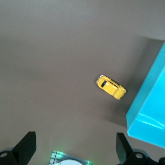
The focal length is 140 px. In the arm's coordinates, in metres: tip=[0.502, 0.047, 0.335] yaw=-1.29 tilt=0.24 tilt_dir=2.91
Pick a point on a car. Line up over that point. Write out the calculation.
Car: at (111, 87)
Where the gripper would land: (93, 71)
Offset right in the image ~ 0.063 m
Offset up in the image ~ -0.045 m
Image right, in the arm's axes = (cos(yaw), sin(yaw)) = (cos(-1.29), sin(-1.29)) = (0.277, -0.961)
Image up, in the arm's axes = (-sin(yaw), cos(yaw)) = (0.961, 0.277)
Move = offset right * image right + offset up * image up = 0.063 * (0.277, -0.961) + (-0.045) * (0.961, 0.277) = (-0.026, -0.073) m
New position = tip + move = (0.502, 0.047) + (-0.026, -0.073) = (0.476, -0.026) m
Length of the move = sqrt((-0.026)**2 + (-0.073)**2) = 0.077 m
Lined up before the move (within 0.02 m)? 0.077 >= 0.02, so no
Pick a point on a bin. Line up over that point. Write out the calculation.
Bin: at (142, 116)
Where the gripper would land: (93, 71)
Offset right in the image ~ 0.186 m
Offset up in the image ~ -0.173 m
Image right, in the arm's axes = (cos(yaw), sin(yaw)) = (cos(-1.29), sin(-1.29)) = (0.277, -0.961)
Image up, in the arm's axes = (-sin(yaw), cos(yaw)) = (0.961, 0.277)
Move = offset right * image right + offset up * image up = 0.186 * (0.277, -0.961) + (-0.173) * (0.961, 0.277) = (-0.115, -0.227) m
New position = tip + move = (0.502, 0.047) + (-0.115, -0.227) = (0.387, -0.180) m
Length of the move = sqrt((-0.115)**2 + (-0.227)**2) = 0.254 m
Lined up before the move (within 0.02 m)? 0.254 >= 0.02, so no
